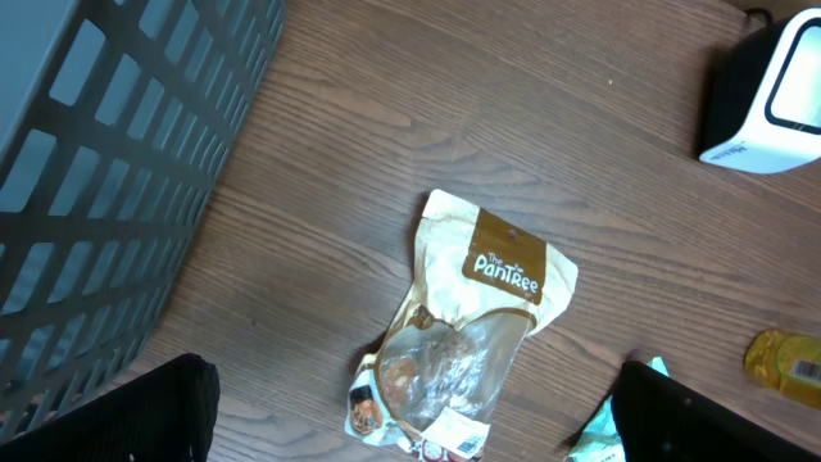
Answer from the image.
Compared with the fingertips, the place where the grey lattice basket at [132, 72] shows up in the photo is higher.
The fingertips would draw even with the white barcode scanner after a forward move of 288 millimeters.
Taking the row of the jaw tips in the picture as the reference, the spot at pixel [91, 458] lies below it.
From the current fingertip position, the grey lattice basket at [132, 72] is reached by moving 110 millimeters left, 57 millimeters up and 103 millimeters forward.
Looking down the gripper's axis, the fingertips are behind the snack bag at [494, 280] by 210 millimeters.
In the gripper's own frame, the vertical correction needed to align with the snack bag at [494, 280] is 108 millimeters down.
